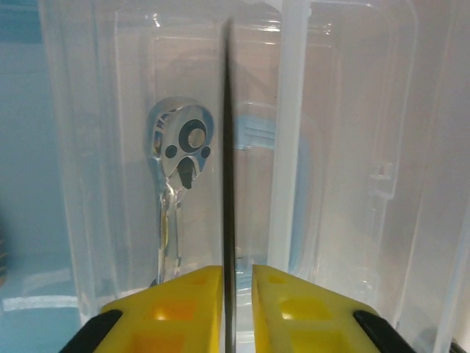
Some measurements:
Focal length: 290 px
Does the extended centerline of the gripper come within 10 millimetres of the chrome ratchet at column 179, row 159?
no
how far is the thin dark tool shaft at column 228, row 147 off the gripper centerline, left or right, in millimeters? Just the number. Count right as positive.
-6
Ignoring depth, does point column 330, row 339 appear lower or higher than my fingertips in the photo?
lower
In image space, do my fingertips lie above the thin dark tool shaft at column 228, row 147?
no
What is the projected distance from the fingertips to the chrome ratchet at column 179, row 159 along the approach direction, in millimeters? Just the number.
36
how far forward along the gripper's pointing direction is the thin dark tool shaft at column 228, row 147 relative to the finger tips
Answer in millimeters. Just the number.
122
